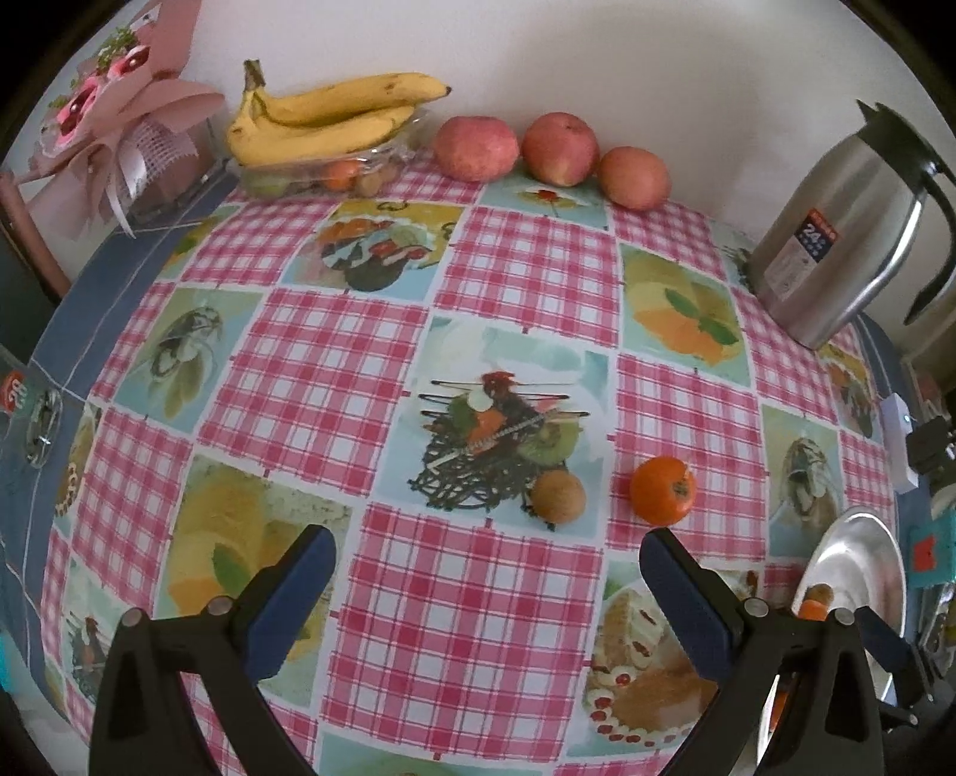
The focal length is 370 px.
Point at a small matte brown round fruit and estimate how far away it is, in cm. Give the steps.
Position in the image: (559, 499)
Edges: (530, 496), (585, 496)
Size in pixels = 585 - 530 = 55 px
True size ≈ 2.6 cm
Depth = focal length * true size / size in pixels = 370 * 2.6 / 55 = 17.5 cm
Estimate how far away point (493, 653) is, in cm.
15.1
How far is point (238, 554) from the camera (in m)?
0.155
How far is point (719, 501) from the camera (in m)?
0.189
